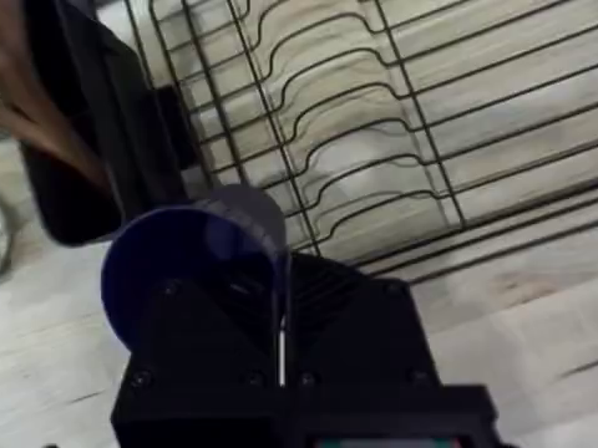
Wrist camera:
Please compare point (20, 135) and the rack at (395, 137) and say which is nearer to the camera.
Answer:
Point (20, 135) is nearer the lens.
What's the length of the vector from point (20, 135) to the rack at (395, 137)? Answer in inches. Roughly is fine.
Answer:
Close to 10 inches.
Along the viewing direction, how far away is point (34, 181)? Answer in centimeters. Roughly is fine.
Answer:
About 27 centimeters.
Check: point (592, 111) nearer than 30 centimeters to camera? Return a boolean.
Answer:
False
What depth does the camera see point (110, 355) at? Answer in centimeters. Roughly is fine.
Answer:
39 centimeters, roughly.
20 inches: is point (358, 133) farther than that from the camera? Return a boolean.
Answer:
False
